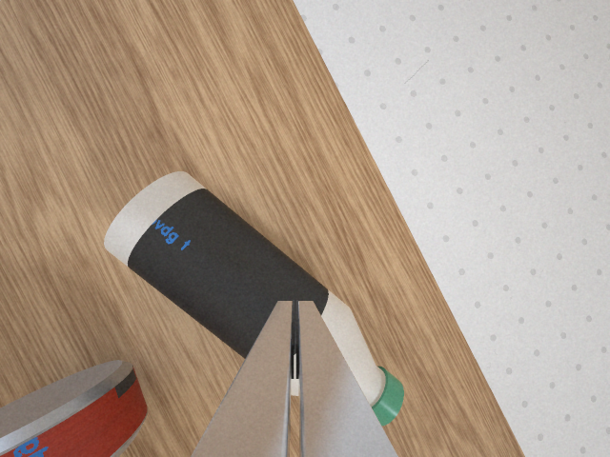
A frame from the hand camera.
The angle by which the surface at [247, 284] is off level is 11 degrees.
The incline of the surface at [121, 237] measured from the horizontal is 29 degrees.
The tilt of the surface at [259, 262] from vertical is 54 degrees.
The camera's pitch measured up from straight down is 9 degrees.
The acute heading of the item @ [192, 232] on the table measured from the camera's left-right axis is 40 degrees.
